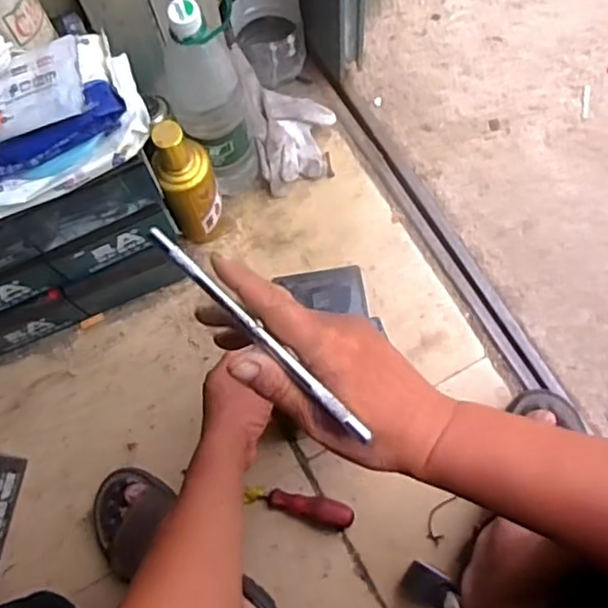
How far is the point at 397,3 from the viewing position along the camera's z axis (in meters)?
1.039

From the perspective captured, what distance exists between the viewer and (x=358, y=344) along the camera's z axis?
1.226 ft

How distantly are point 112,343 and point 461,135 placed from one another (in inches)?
22.98

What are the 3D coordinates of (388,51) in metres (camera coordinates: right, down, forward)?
(0.125, -0.380, 1.005)

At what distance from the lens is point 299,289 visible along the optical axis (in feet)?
2.252

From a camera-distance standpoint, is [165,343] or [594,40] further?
[594,40]

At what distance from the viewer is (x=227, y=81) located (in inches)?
28.92

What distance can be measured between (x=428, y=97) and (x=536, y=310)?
355 mm

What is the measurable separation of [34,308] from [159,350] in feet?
0.556

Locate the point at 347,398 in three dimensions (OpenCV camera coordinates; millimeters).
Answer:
(24, 54, 364)

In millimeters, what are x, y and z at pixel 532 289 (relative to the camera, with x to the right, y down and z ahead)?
(305, -18, 890)

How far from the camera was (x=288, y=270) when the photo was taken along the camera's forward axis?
89.6 centimetres

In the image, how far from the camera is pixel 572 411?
805 mm

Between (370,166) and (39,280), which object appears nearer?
(39,280)

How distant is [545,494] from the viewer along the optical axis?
1.118 ft

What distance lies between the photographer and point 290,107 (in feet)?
3.035

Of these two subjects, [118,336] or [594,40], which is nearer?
[118,336]

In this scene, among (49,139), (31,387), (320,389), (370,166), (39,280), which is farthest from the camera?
(370,166)

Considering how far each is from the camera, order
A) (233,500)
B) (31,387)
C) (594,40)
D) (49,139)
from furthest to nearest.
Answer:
(594,40) → (31,387) → (49,139) → (233,500)

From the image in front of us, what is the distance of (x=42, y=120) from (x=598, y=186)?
757 millimetres

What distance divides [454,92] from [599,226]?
287mm

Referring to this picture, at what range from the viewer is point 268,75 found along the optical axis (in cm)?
93.6

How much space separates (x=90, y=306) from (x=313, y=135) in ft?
1.304
